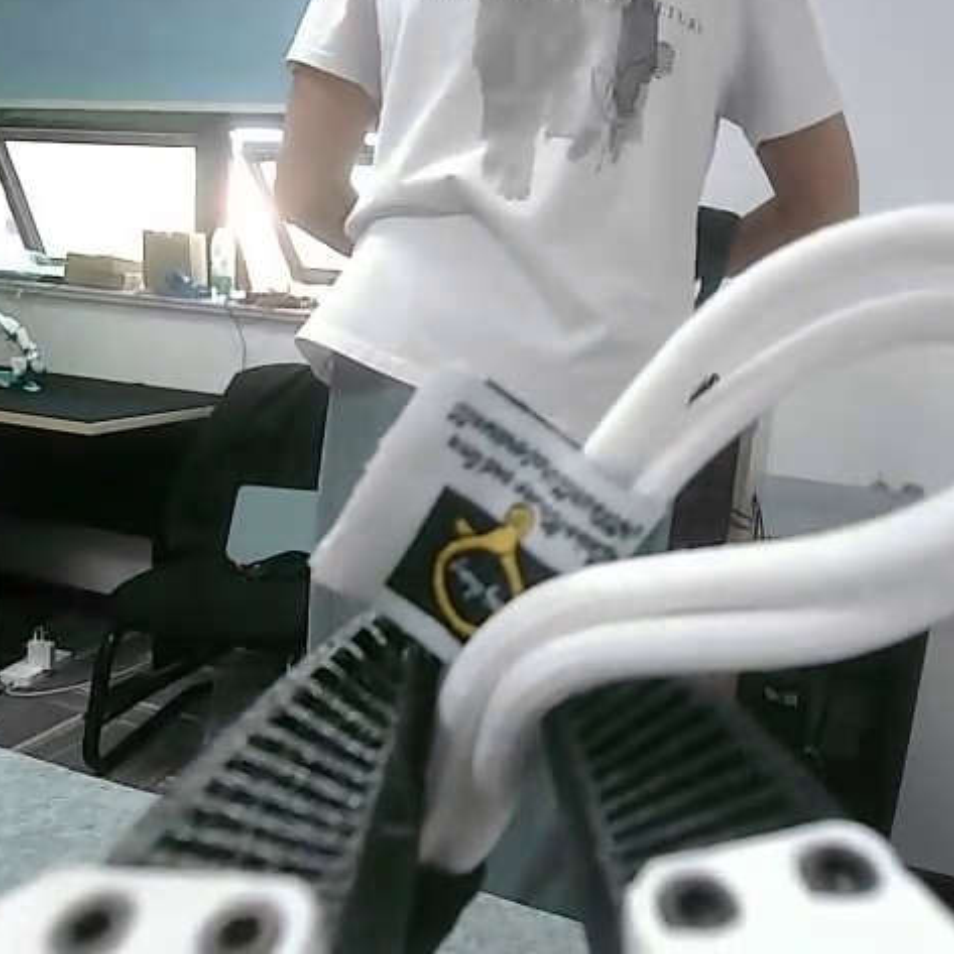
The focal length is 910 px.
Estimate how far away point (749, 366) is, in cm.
10.4
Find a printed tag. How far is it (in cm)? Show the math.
Pixel: (477, 505)
Opposite edges: (413, 635), (554, 431)
Apparent size = sqrt((554 - 413)**2 + (635 - 431)**2) = 248 px
True size ~ 2.9 cm
Depth = focal length * true size / apparent size = 910 * 2.9 / 248 = 10.6 cm
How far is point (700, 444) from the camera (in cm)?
10.5
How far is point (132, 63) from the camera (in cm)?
231.5
